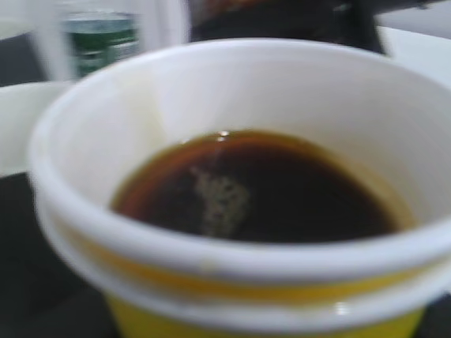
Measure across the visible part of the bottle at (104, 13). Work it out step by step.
Real size: about 5.9 cm
Edges: (61, 20), (133, 9)
Size in pixels = sqrt((133 - 61)^2 + (20 - 9)^2) = 73 px
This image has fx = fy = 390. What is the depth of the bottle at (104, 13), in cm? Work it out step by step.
Depth = focal length * real size / size in pixels = 390 * 5.9 / 73 = 31.5 cm
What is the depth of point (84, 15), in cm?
32.3
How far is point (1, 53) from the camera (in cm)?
26.2
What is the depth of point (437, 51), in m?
0.573
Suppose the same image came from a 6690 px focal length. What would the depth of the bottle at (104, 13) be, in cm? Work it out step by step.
Depth = focal length * real size / size in pixels = 6690 * 5.9 / 73 = 540.7 cm
